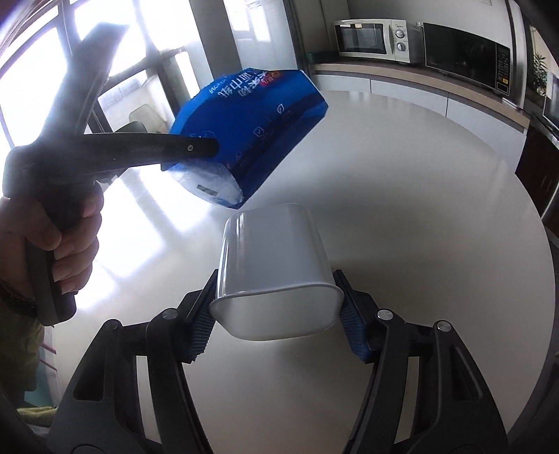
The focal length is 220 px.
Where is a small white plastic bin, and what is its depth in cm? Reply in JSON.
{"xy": [276, 269], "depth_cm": 8.3}
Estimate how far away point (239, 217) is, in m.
0.118
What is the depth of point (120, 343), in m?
0.053
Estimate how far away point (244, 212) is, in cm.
12.0
